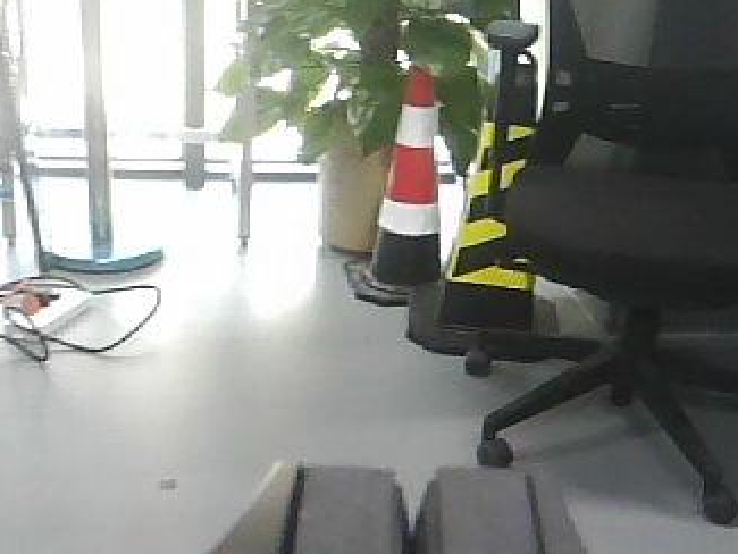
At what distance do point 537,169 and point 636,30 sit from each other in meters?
0.323

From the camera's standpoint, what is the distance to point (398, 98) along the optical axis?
2.551 meters

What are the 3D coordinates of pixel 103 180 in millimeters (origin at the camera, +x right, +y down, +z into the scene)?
(-624, -228, 2658)

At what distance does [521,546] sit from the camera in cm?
9.9

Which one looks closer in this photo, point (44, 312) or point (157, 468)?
point (157, 468)

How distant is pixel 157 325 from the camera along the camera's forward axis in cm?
234.1

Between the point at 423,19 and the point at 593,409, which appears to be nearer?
the point at 593,409

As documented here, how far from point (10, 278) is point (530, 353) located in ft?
3.890

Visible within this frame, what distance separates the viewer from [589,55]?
6.766ft

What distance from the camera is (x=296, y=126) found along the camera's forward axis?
2712mm

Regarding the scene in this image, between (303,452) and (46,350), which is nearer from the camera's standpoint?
(303,452)

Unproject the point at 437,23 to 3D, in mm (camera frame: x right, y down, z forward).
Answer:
(151, -557, 2469)

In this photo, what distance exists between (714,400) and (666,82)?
0.621 meters

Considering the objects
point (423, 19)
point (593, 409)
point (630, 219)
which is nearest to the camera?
point (630, 219)

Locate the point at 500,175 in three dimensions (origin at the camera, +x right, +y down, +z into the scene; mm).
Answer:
(246, -189, 2083)

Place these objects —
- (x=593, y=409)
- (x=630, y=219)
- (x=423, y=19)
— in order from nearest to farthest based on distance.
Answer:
1. (x=630, y=219)
2. (x=593, y=409)
3. (x=423, y=19)

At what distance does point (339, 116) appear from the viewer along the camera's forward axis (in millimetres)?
2675

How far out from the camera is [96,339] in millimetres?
2275

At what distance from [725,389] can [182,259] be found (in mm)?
1321

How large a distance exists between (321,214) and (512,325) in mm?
752

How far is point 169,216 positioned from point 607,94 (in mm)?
1379

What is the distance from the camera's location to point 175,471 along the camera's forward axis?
1.808m

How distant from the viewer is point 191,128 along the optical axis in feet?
10.658
